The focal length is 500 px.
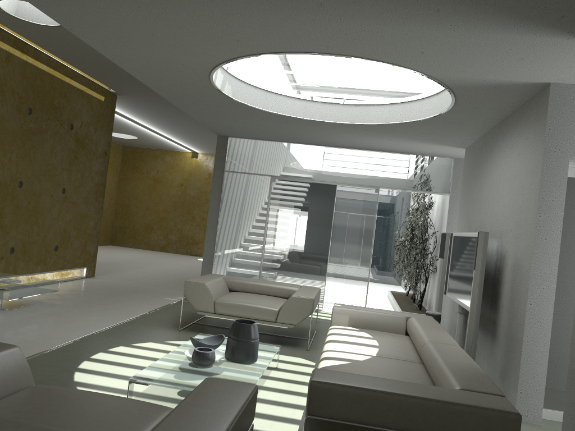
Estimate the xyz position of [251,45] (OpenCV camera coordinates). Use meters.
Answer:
(-0.28, -1.34, 3.94)

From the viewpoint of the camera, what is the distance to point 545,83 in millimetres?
4007

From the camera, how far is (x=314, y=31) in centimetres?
350

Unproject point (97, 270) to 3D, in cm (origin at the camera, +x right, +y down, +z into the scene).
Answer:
(-374, 109, 979)

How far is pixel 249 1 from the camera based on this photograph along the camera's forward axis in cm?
315

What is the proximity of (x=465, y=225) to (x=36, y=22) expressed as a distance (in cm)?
577

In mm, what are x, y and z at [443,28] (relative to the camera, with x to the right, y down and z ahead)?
(1003, -1206, 3207)

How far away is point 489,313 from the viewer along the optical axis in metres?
4.95

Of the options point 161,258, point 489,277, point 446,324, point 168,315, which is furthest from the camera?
point 161,258

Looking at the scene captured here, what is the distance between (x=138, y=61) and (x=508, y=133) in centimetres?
369

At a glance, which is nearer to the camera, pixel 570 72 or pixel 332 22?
pixel 332 22

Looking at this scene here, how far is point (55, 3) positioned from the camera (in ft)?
11.6

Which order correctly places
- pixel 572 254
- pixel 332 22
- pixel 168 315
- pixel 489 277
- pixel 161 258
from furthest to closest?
pixel 161 258 → pixel 168 315 → pixel 489 277 → pixel 572 254 → pixel 332 22

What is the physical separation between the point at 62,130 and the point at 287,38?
5095 mm

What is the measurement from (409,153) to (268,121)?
8.34 ft

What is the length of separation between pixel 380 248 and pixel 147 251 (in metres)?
7.15

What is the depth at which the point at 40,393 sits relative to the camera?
229 centimetres

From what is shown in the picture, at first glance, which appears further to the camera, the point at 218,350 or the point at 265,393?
the point at 218,350

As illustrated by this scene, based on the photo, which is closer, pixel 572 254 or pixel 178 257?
pixel 572 254

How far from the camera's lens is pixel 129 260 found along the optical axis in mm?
12308

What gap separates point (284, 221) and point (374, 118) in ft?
8.82

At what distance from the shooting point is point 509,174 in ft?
15.8

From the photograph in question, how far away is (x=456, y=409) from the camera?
7.77 feet
